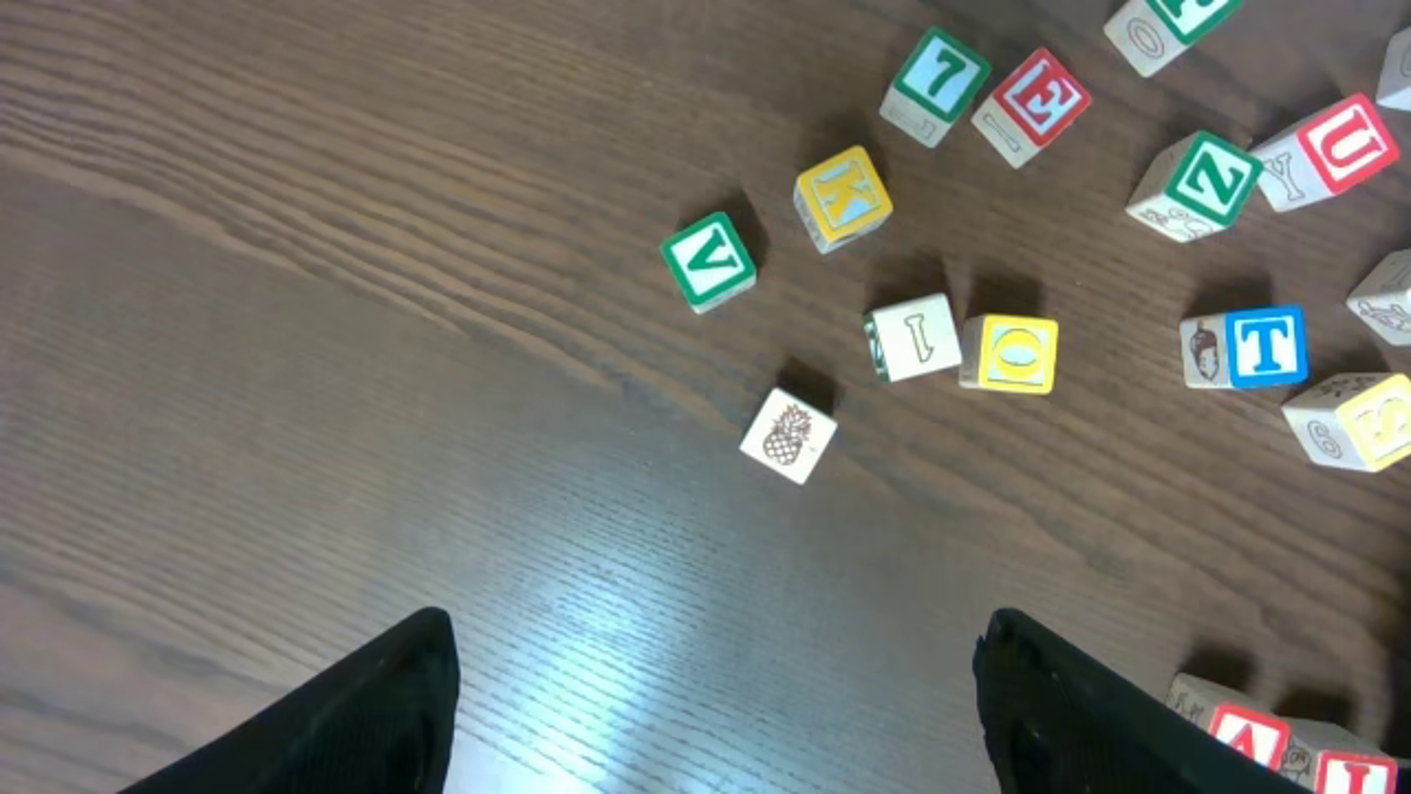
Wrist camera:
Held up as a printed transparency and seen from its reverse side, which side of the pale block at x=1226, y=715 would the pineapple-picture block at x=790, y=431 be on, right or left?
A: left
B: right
B
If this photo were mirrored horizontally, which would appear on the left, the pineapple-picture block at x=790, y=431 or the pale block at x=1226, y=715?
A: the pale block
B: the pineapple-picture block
A
